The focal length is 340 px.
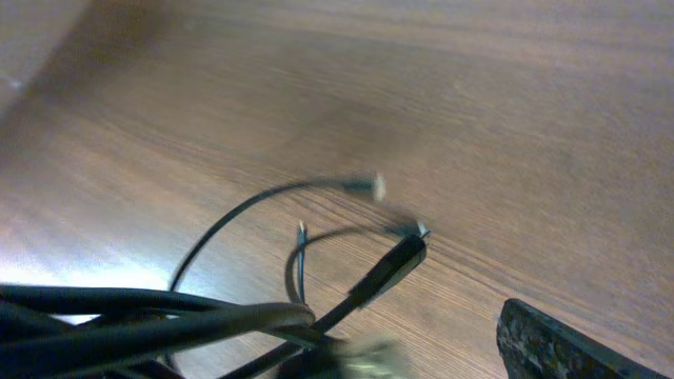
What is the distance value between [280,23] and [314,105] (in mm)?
197

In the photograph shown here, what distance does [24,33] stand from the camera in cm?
75.2

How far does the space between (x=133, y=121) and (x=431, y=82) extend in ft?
1.696

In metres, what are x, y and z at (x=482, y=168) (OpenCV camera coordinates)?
(0.167, -0.022, 0.383)

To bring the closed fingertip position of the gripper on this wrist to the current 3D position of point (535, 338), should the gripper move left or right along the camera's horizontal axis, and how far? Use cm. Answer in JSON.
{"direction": "right", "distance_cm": 4.7}

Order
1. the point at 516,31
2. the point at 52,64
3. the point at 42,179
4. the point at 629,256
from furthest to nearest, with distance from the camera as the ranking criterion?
1. the point at 52,64
2. the point at 42,179
3. the point at 516,31
4. the point at 629,256

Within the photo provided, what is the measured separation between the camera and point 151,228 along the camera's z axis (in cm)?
50.5

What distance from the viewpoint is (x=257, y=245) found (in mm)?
438

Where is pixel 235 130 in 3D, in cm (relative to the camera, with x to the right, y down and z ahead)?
(-15.1, -9.0, 52.5)

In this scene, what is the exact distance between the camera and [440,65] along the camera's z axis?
450 mm

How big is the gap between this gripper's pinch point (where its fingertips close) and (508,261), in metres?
0.304

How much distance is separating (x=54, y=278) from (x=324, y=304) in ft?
1.491

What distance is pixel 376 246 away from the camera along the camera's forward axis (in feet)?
1.276

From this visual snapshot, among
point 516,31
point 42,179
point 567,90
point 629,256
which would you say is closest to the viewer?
point 629,256

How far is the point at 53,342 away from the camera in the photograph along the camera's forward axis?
0.064m

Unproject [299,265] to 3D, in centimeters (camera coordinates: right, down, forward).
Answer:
(-4.1, 9.2, 41.1)

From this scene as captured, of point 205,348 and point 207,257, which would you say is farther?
point 207,257

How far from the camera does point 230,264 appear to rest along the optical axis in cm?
44.1

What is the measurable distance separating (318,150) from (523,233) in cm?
26.2

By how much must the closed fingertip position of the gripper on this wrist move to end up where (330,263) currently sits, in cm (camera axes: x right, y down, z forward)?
(-0.4, 5.2, 30.4)

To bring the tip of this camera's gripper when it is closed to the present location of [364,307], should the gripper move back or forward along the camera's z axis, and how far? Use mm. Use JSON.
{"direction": "forward", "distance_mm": 274}

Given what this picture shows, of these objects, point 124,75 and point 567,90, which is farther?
point 124,75

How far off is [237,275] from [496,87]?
1.299 ft

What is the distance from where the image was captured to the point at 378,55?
49.0 cm

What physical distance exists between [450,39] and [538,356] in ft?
1.530

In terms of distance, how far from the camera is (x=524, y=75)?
16.08 inches

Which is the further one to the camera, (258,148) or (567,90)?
(258,148)
